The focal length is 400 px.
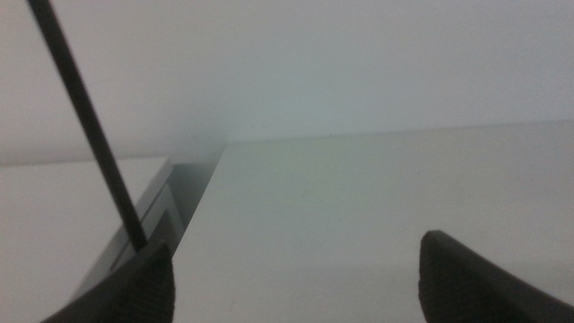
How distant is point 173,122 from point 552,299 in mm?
649

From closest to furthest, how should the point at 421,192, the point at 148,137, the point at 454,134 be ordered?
the point at 421,192, the point at 454,134, the point at 148,137

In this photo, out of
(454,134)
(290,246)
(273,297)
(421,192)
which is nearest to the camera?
(273,297)

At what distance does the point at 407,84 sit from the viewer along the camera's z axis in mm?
606

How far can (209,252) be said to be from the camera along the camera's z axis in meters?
0.455

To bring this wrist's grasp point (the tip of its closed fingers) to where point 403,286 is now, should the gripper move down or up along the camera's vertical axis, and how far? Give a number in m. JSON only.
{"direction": "down", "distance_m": 0.085}

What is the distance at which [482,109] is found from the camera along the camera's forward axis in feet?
2.034

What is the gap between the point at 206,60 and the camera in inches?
24.11

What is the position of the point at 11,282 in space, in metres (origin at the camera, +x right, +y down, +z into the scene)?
(-0.300, 0.127, 0.435)

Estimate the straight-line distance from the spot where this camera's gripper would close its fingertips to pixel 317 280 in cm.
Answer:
29.3

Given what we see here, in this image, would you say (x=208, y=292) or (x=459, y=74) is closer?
(x=208, y=292)

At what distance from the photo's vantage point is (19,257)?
1.552 feet

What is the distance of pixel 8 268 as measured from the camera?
1.498ft

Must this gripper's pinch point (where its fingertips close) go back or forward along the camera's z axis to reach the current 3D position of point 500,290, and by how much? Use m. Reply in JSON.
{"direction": "back", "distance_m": 0.037}

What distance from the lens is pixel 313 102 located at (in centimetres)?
63.3

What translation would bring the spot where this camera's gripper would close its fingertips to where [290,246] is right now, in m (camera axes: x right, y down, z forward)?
(-0.005, 0.063, 0.328)

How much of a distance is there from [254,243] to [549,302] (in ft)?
1.299

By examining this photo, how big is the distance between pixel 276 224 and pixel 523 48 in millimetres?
427

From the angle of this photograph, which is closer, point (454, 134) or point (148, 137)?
point (454, 134)

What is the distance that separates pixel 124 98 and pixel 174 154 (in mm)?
122

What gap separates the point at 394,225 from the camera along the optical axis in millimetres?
454

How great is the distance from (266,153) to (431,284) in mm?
543

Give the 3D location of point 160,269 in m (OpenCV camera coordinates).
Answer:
(-0.033, 0.027, 0.102)

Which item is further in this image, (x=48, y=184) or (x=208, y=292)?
(x=48, y=184)

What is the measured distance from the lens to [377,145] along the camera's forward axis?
620mm

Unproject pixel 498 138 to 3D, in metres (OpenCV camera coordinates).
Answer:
(0.300, -0.036, 0.592)

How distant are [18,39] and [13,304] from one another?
41.0 cm
